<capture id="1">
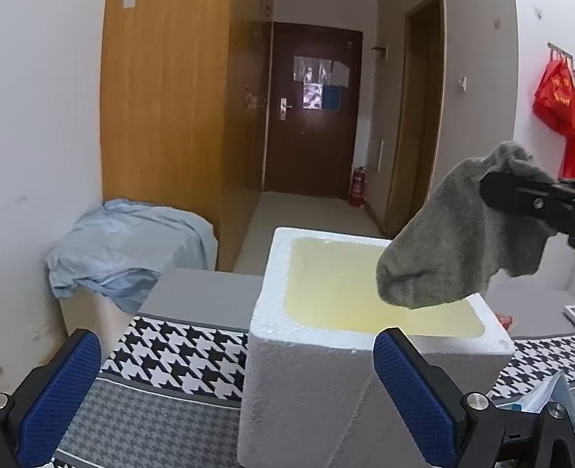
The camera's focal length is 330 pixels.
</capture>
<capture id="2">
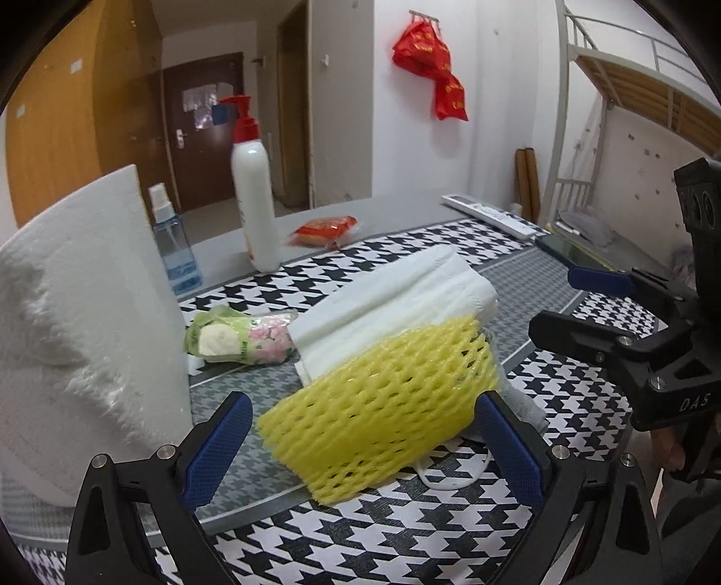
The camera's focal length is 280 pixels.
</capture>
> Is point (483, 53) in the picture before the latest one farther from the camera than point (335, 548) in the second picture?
yes
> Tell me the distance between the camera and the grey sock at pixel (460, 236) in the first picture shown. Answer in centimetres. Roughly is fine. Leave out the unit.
19
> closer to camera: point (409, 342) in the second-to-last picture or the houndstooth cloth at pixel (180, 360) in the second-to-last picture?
point (409, 342) in the second-to-last picture
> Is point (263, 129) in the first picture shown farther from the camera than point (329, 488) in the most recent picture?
yes
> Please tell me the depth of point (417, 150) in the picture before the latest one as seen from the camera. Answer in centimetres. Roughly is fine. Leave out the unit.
270
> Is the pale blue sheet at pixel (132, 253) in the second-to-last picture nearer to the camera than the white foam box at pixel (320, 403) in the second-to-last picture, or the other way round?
white foam box
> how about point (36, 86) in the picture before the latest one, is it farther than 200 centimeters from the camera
no
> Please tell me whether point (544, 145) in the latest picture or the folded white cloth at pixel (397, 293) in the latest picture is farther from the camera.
point (544, 145) in the latest picture
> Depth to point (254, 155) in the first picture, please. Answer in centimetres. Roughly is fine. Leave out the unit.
273
